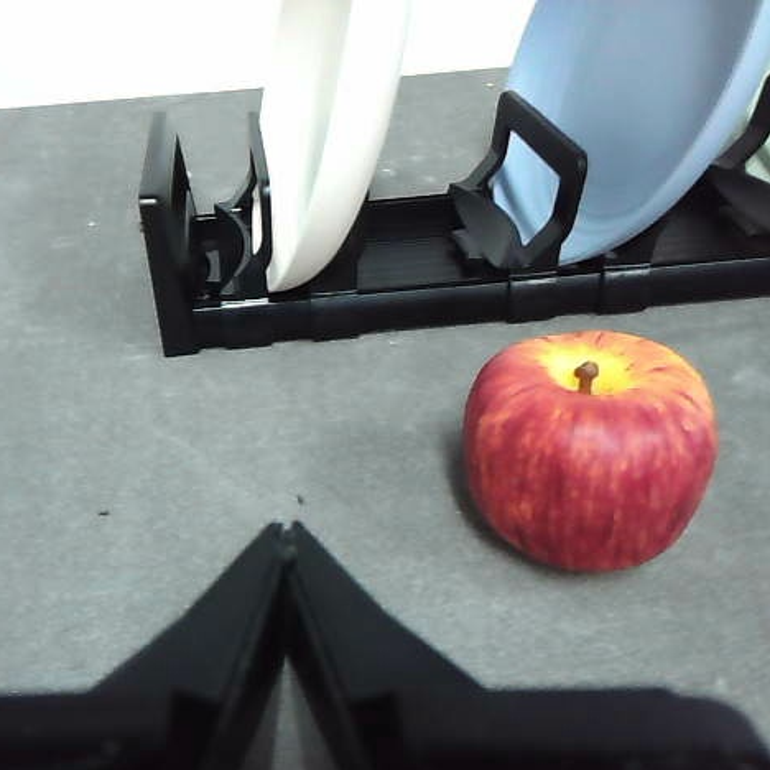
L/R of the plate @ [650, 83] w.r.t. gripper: right
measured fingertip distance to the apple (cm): 12.4
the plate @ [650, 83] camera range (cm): 34.8
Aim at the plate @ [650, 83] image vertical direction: up
